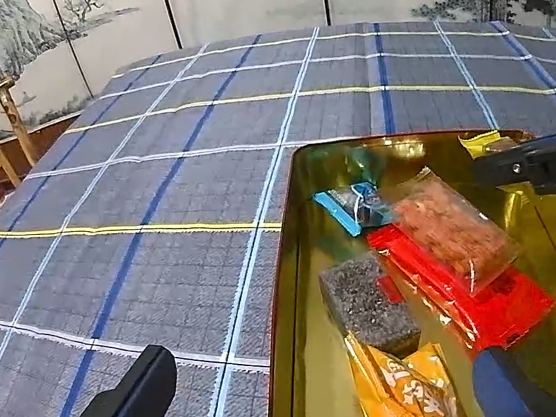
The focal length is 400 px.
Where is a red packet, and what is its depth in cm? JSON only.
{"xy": [463, 299], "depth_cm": 20.9}
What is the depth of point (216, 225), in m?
0.30
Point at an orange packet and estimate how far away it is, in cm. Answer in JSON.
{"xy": [410, 404], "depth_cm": 15.3}
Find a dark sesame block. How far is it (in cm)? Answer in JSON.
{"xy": [371, 304], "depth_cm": 20.2}
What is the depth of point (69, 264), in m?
0.29
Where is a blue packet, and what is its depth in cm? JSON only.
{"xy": [347, 204], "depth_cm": 26.2}
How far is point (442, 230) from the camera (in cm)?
22.4
